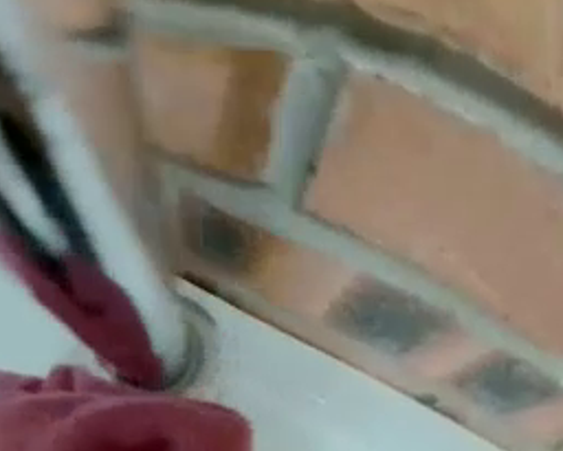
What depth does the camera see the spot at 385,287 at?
11.6 centimetres.
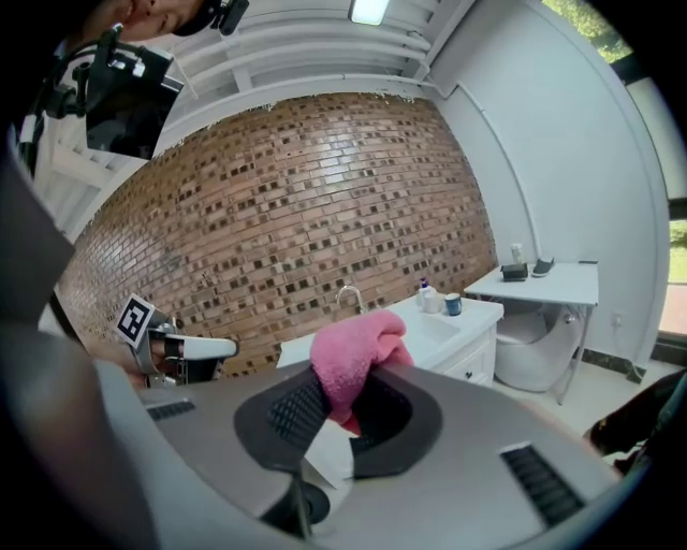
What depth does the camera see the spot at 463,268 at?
105.5 centimetres.
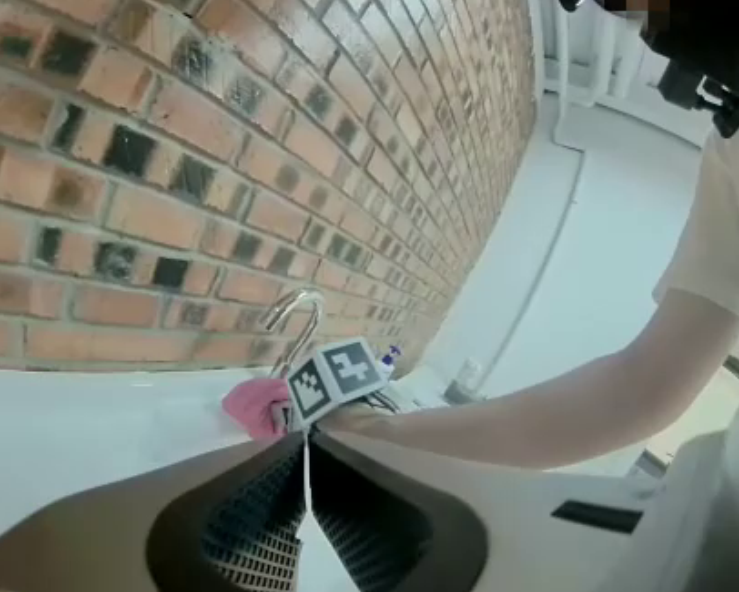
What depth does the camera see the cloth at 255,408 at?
38.2 centimetres.
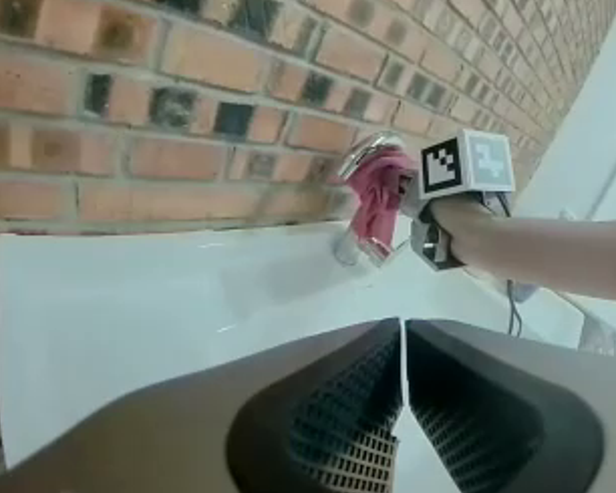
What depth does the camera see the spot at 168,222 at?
40.9 centimetres.
